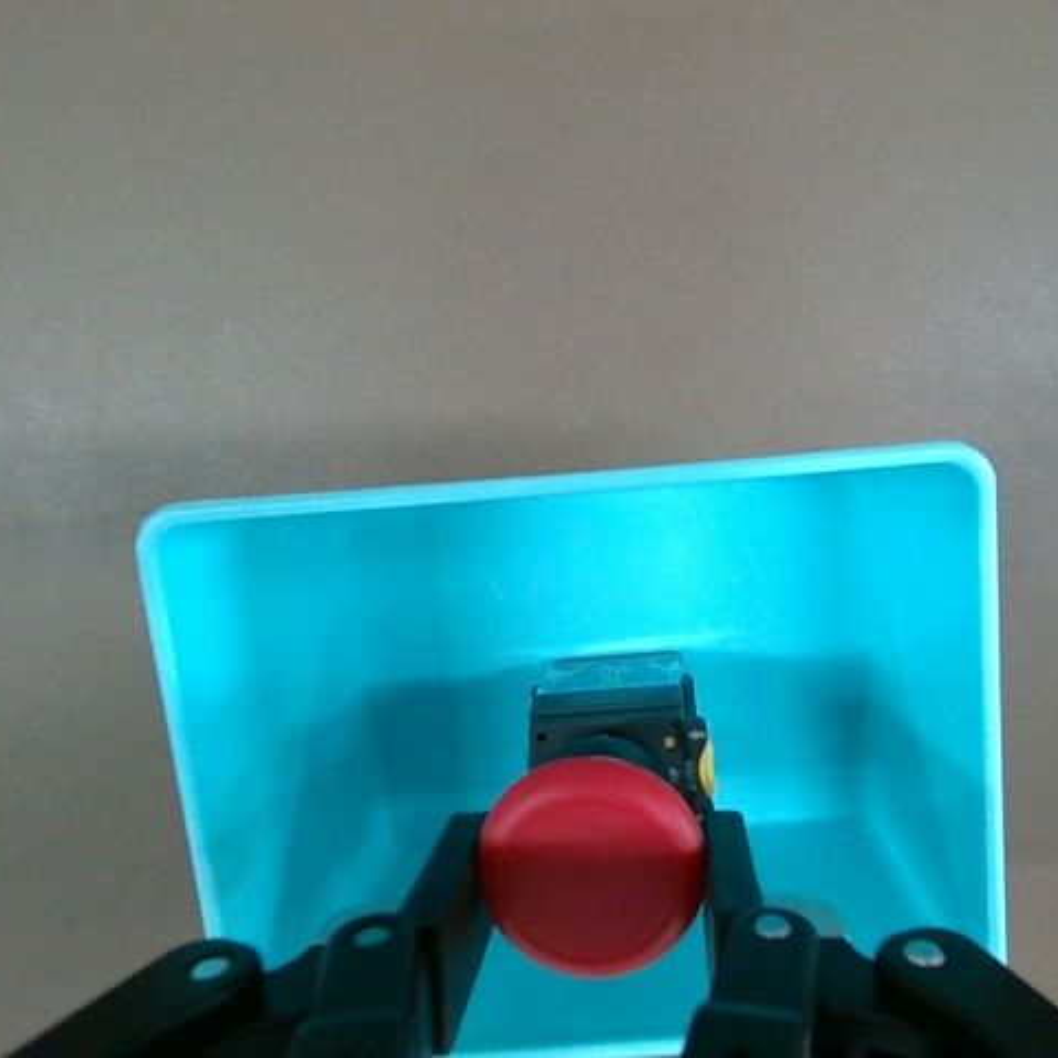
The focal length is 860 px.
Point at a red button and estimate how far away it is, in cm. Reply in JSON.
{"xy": [591, 858], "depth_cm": 13.7}
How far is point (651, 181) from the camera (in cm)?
19.9
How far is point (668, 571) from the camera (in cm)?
21.2
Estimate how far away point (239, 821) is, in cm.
15.8
